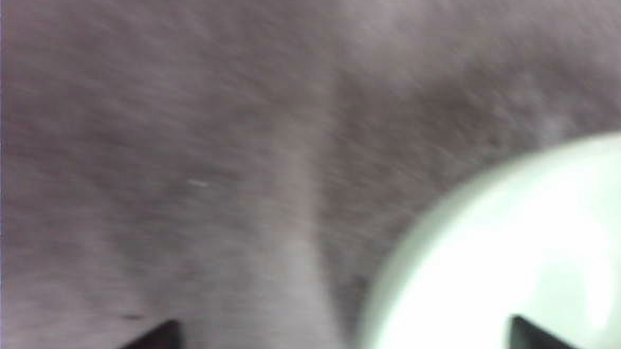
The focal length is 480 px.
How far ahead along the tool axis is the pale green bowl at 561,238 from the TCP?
~0.051 m

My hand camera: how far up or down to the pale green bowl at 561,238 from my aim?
up by 0.004 m

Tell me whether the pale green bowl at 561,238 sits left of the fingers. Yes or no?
no

